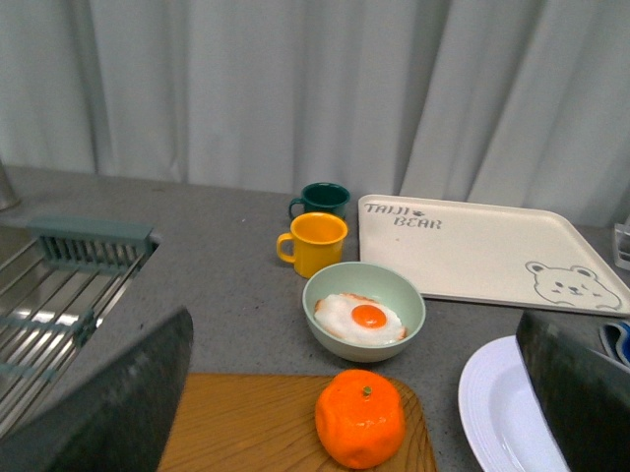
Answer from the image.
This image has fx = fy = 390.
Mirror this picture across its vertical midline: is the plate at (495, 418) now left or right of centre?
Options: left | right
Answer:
left
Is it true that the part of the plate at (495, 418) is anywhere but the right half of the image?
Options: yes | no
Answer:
no
